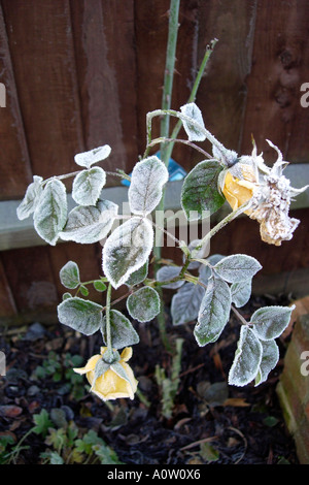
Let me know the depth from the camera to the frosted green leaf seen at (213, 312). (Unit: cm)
44.6 centimetres.
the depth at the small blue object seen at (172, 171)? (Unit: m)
0.583 metres.
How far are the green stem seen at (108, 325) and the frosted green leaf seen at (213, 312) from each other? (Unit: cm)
8.8 centimetres.
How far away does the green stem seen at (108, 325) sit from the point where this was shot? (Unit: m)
0.477 metres.
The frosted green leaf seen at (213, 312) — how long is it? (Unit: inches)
2.0 inches.
